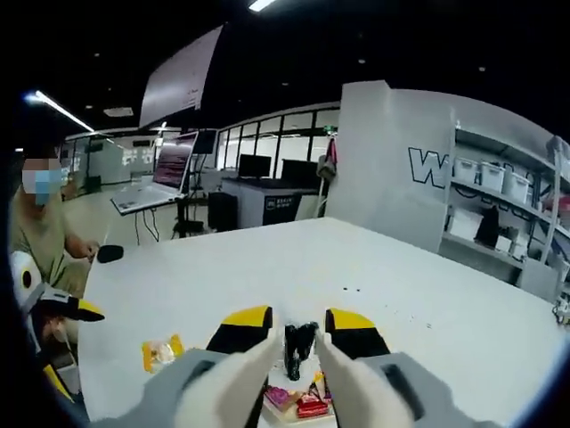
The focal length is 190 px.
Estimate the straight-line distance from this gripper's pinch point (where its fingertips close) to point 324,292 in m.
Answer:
0.310

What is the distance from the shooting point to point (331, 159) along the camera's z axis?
8.282 ft

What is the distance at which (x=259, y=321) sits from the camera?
0.274 ft

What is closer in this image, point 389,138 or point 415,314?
point 415,314

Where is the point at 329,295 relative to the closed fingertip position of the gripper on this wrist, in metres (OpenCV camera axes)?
(0.065, 0.111, 0.278)

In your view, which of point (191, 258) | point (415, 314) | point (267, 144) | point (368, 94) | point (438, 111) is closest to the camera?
point (415, 314)

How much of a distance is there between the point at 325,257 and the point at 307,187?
7.274ft

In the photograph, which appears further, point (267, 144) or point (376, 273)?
point (267, 144)

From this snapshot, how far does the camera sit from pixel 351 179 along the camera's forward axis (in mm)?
2504

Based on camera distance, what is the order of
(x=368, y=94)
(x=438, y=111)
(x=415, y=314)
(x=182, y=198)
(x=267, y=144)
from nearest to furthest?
(x=415, y=314) < (x=182, y=198) < (x=438, y=111) < (x=368, y=94) < (x=267, y=144)

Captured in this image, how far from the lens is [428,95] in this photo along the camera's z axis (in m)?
1.672

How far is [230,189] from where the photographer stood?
2619 mm

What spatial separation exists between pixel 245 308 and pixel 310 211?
242.3cm

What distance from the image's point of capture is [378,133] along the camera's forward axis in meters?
2.156

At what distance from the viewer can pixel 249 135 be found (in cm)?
479.5

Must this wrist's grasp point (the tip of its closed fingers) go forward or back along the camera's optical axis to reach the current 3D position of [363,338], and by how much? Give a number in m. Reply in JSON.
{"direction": "back", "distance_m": 0.059}

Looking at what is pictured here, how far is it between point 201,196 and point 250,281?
4306 mm

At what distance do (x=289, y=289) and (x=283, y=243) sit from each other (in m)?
0.263

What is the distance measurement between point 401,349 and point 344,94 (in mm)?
3082

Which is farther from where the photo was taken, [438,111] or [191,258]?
[438,111]

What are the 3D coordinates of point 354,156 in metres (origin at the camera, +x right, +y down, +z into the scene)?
(0.809, -0.928, 2.426)

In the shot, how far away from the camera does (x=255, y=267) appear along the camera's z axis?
486 millimetres

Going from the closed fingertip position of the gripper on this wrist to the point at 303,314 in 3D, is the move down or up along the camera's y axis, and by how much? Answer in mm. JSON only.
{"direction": "down", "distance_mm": 109}

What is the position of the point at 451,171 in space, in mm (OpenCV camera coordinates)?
(1490, -494, 1303)

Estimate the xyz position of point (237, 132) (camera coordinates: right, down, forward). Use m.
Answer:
(-1.765, -2.727, 5.005)

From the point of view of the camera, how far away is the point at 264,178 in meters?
3.128

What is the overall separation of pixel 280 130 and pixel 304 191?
2.388 metres
